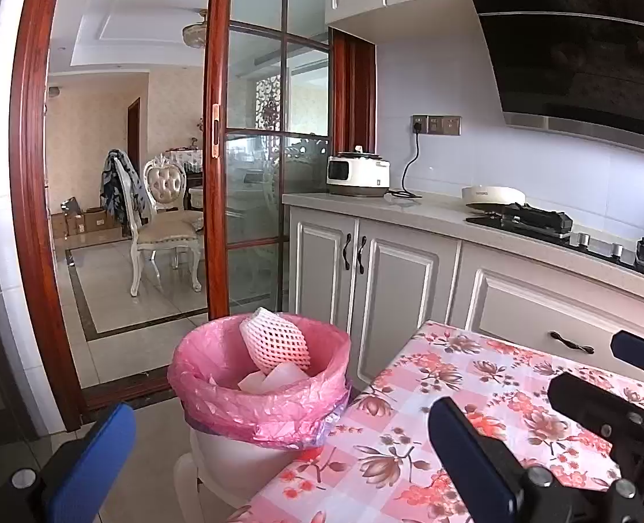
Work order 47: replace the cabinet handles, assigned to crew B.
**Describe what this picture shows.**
A kitchen with grey cabinets, a stove and a pink-lined trash bin beside a table with a floral cloth, with a doorway leading to a room with ornate chairs.

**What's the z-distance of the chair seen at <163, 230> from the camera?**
About 2.61 m.

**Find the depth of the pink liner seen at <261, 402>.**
About 0.35 m.

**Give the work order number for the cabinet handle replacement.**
The work order number is 47.

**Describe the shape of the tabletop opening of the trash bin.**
Round

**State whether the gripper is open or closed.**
The gripper is open.

